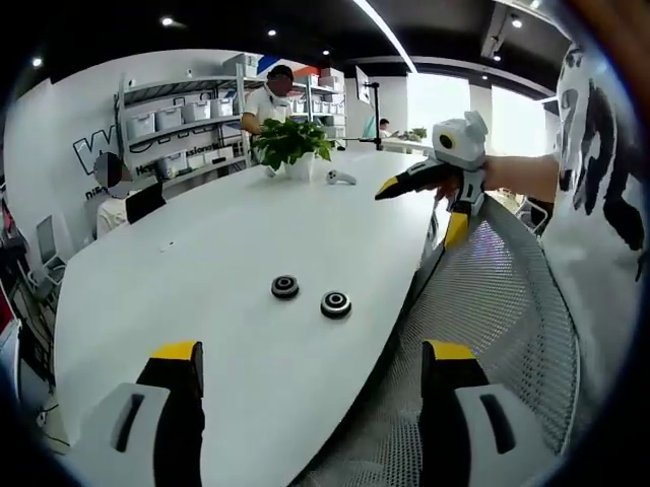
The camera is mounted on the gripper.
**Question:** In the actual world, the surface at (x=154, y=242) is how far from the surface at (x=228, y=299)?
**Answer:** about 43.5 centimeters

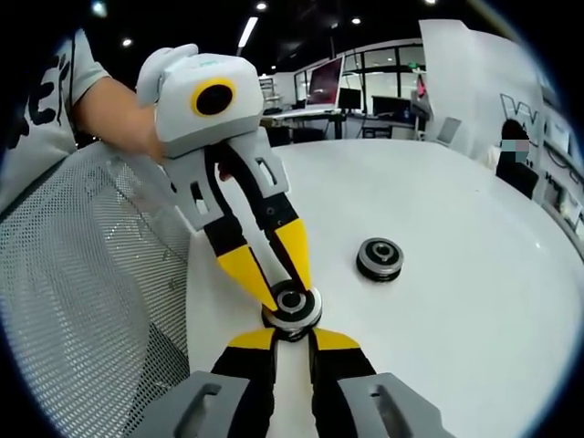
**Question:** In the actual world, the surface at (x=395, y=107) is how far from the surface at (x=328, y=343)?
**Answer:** about 301.4 centimeters

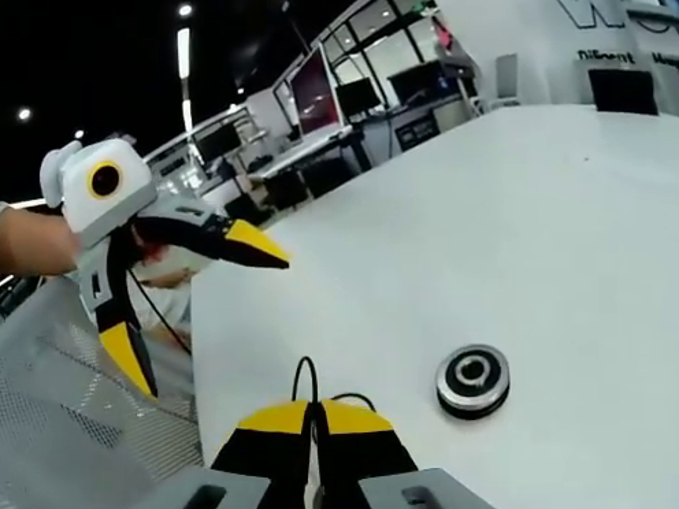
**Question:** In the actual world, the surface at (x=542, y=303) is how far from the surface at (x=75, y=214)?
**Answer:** about 33.6 centimeters

